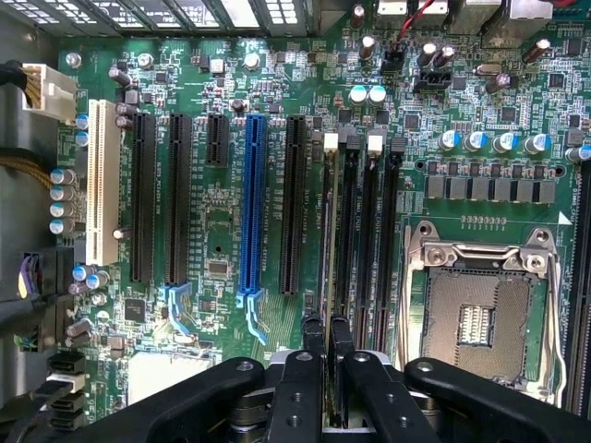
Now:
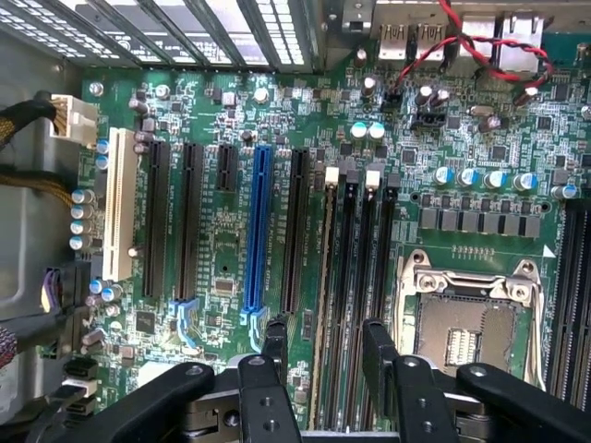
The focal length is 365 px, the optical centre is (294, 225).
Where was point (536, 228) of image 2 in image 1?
[550, 193]
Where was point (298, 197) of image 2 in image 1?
[295, 169]
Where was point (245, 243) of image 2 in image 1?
[239, 221]
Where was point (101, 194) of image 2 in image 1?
[82, 173]
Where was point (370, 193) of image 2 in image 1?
[373, 161]
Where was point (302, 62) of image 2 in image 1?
[295, 20]
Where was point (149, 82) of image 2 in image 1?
[130, 51]
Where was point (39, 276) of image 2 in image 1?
[17, 263]
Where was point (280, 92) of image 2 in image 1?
[272, 57]
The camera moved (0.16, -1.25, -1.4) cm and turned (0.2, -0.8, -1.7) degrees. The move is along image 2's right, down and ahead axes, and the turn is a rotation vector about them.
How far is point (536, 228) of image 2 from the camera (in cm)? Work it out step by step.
In image 1: (550, 193)
Lens distortion: small
Corrected for the turn = (550, 193) rotated by (-0.2, 0.8, 1.7) degrees = (558, 202)
Shift in y = 202 - 228 = -26 px
Pixels from centre = 202 - 225 = -23 px
Depth = (focal length × move down - pixels from centre × move ahead) / shift = (365 × (-1.25) - (-23) × (-1.4)) / (-26) = (-456.25 - 32.2) / (-26) = -488.45 / (-26) = 18.8 cm
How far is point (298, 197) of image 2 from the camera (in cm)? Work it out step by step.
In image 1: (295, 169)
Lens distortion: small
Corrected for the turn = (295, 169) rotated by (-0.2, 0.8, 1.7) degrees = (302, 170)
Shift in y = 170 - 197 = -27 px
Pixels from centre = 170 - 225 = -55 px
Depth = (focal length × move down - pixels from centre × move ahead) / shift = (365 × (-1.25) - (-55) × (-1.4)) / (-27) = (-456.25 - 77) / (-27) = -533.25 / (-27) = 19.8 cm
